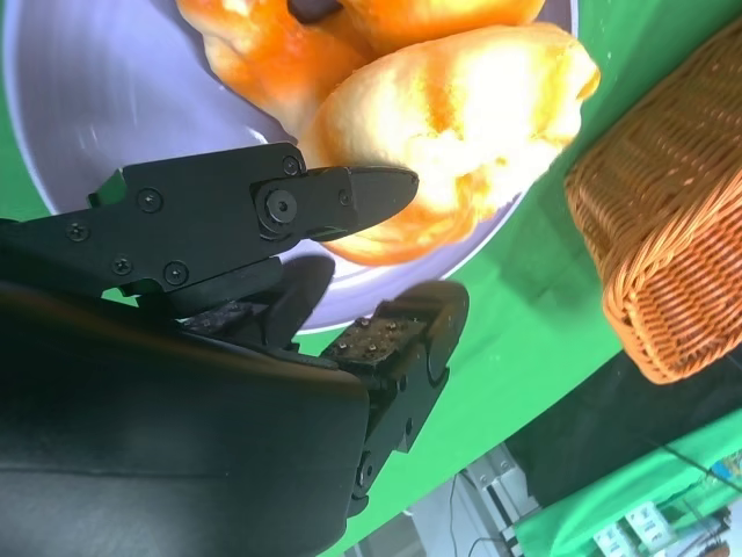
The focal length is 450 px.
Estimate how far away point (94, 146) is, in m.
0.141
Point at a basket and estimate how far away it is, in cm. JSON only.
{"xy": [655, 192], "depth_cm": 19.1}
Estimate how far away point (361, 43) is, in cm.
13.2
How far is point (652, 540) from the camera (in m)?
0.662
